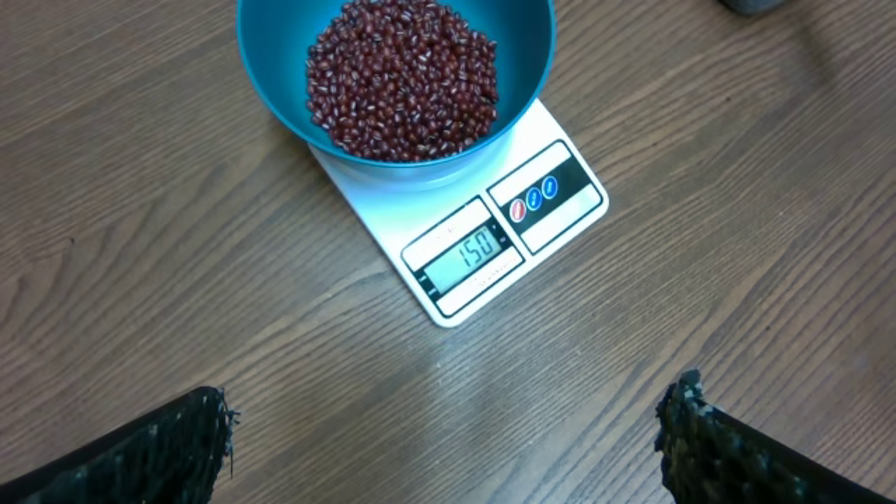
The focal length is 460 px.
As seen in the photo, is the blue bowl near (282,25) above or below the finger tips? Above
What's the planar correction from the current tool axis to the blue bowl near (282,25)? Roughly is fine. Left by 10 cm, then up by 8 cm
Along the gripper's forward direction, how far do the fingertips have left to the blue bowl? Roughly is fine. About 22 cm
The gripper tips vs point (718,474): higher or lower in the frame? Higher
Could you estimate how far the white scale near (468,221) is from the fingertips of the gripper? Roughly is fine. About 22 cm
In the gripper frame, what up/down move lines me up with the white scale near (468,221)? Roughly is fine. Down by 4 cm
